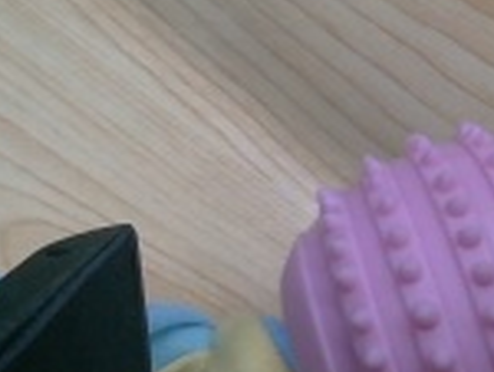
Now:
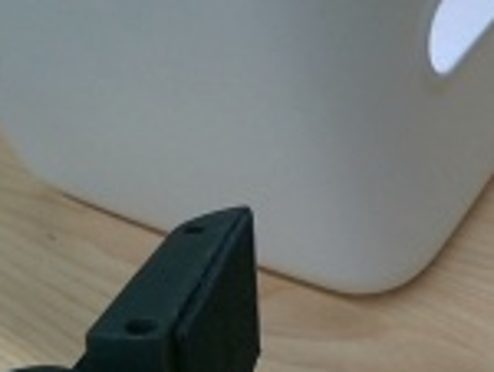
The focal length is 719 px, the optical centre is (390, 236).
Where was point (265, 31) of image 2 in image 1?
out of view
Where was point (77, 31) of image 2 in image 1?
out of view
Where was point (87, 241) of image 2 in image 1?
out of view
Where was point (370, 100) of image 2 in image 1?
out of view
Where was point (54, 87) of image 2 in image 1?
out of view
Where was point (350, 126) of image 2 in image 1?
out of view
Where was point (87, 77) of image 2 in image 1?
out of view
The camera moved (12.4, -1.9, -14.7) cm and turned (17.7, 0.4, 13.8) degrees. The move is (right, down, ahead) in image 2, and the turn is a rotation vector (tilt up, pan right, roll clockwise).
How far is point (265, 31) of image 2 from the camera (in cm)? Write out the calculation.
Match in image 1: out of view, so can't triangulate
Estimated depth ≈ 19.6 cm
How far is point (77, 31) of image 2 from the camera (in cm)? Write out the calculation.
Match in image 1: out of view, so can't triangulate
Estimated depth ≈ 23.7 cm
